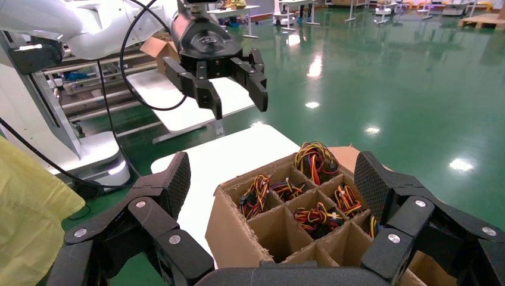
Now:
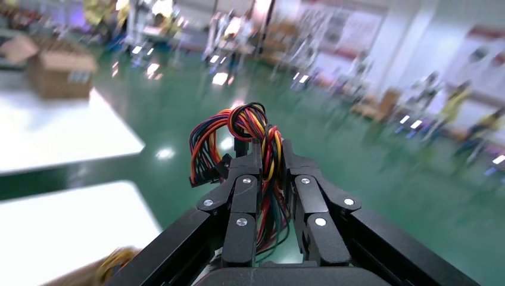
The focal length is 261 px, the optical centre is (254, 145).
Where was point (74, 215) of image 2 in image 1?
[239, 151]
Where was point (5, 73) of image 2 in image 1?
[144, 72]
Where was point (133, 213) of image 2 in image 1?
[280, 145]
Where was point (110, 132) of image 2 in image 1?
[233, 94]
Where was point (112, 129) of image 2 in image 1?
[233, 91]
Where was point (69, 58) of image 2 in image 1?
hidden
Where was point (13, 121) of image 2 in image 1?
[167, 101]
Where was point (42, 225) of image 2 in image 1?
[222, 159]
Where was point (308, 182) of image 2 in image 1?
on the gripper
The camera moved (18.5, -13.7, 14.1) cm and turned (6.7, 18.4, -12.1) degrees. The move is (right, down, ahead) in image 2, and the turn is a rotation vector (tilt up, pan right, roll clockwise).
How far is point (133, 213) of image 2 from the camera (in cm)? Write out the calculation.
Same point in image 1: (280, 145)
Lens distortion: small
With the camera's turn undone = (280, 145) rotated by (-6.7, -18.4, 12.1) degrees = (192, 173)
Disparity in x = 192 - 133 = 59 px
Pixels from centre = 192 - 254 = -62 px
Depth = (focal length × move right - pixels from centre × move ahead) / disparity = (261 × 18.5 - (-62) × 14.1) / 59 = (4828.5 - (-874.2)) / 59 = 5702.7 / 59 = 96.7 cm
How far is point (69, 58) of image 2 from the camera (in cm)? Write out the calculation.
Same point in image 1: hidden, so can't triangulate
Estimated depth ≈ 139.4 cm
